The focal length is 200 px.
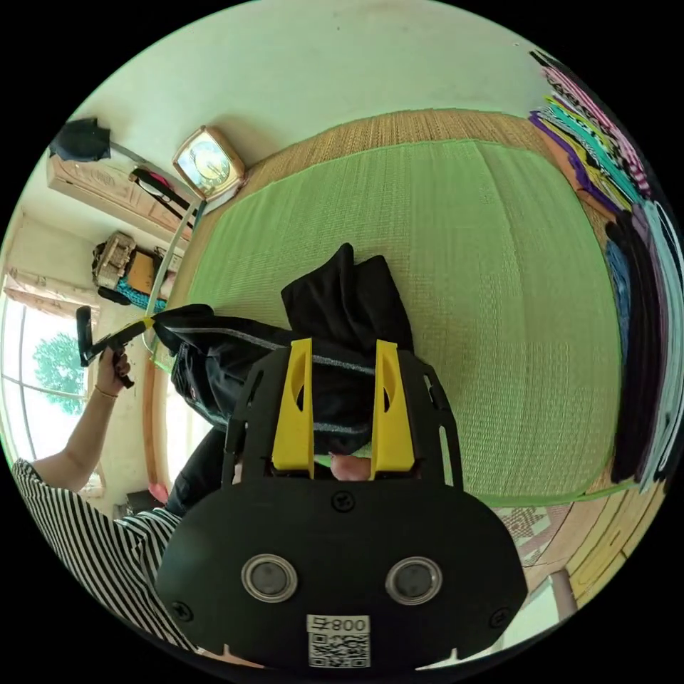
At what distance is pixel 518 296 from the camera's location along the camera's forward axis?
17.7 centimetres

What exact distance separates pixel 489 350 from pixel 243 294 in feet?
1.386

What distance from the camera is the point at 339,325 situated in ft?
0.788

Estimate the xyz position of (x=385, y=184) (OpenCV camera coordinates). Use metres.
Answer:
(0.071, -0.287, 0.278)

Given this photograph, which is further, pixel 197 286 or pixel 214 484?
pixel 197 286

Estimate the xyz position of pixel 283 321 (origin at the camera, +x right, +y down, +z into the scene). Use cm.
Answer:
(-9.7, -4.1, 30.5)

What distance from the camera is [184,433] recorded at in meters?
1.236

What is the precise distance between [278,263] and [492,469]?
442 millimetres

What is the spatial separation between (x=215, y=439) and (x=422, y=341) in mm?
417

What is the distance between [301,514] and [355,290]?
0.233 meters

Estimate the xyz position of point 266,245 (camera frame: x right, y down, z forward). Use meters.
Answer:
(-0.166, -0.215, 0.370)

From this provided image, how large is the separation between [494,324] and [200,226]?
0.993 metres

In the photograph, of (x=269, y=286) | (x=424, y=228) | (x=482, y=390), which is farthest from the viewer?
(x=269, y=286)

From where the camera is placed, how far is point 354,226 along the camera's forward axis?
11.26 inches

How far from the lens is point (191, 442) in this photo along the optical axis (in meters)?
1.172

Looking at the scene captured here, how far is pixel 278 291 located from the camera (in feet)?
1.059

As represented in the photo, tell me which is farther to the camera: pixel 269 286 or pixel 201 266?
pixel 201 266

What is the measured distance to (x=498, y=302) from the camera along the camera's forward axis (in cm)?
18.7

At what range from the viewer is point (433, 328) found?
214 millimetres

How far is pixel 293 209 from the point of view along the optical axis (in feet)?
1.188

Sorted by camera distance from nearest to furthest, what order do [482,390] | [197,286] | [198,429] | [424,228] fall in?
[482,390] < [424,228] < [197,286] < [198,429]

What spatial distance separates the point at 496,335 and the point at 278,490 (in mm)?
238

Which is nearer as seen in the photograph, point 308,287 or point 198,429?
point 308,287
